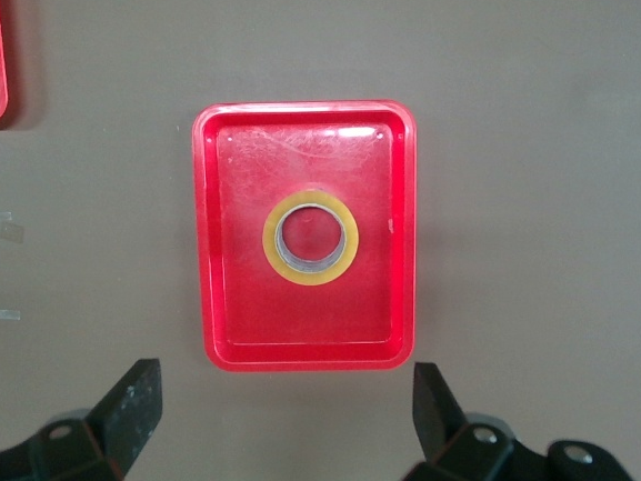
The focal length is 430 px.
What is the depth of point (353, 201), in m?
0.547
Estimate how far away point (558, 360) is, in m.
0.572
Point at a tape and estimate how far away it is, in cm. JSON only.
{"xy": [300, 270], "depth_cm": 50.6}
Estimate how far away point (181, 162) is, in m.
0.543
